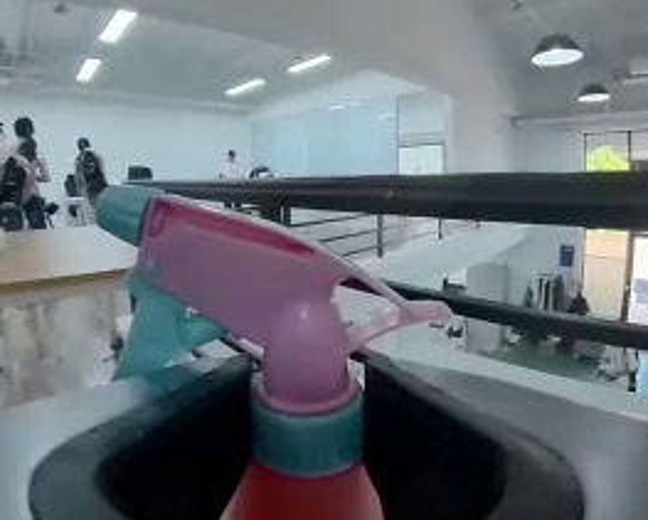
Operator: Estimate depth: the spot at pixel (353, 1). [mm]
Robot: Approximately 3333 millimeters.
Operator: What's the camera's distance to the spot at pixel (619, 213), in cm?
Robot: Approximately 48.0 centimeters.
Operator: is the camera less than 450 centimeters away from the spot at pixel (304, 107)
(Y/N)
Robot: N.
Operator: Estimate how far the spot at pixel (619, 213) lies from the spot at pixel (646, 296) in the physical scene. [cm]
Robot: Approximately 786.1 centimeters.
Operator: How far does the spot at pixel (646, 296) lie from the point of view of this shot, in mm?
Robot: Approximately 5907 millimeters.
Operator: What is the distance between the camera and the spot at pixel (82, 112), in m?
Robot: Approximately 5.919 meters.
